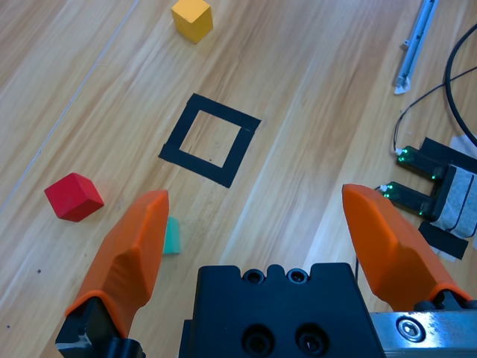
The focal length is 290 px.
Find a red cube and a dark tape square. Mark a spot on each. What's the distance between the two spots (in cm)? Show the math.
Red cube: at (73, 197), depth ~ 33.3 cm
Dark tape square: at (210, 139), depth ~ 38.7 cm
Offset in the image plane ~ 16.9 cm
Depth offset = 38.7 - 33.3 = 5.4 cm
Distance = sqrt(offset in the image plane**2 + depth offset**2) = sqrt(16.9**2 + 5.4**2) = 17.7 cm
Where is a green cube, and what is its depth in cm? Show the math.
Position in the image: (172, 236)
Edges: (172, 216), (172, 253)
Span in pixels = 253 - 216 = 37 px
Physical span ~ 4.4 cm
Distance from the camera = focal length * physical span / span in pixels = 290 * 4.4 / 37 = 34.5 cm
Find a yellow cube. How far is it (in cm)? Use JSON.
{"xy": [192, 19], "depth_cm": 38.7}
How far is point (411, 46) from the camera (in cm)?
39.9
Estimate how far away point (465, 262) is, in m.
0.336
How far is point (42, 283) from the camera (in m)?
0.349
